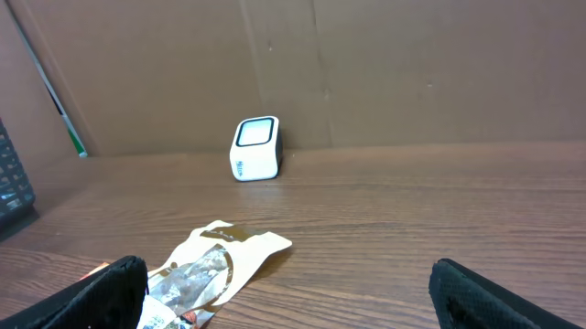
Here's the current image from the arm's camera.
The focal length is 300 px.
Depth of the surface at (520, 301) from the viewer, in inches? Around 2.5 in.
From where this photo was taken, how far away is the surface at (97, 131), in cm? Around 88.1 cm.
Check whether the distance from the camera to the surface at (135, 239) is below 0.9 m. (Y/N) Y.
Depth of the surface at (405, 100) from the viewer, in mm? Around 563 mm.
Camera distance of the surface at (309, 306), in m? Around 0.298 m.
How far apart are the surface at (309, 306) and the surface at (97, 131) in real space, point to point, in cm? Around 86.8 cm.
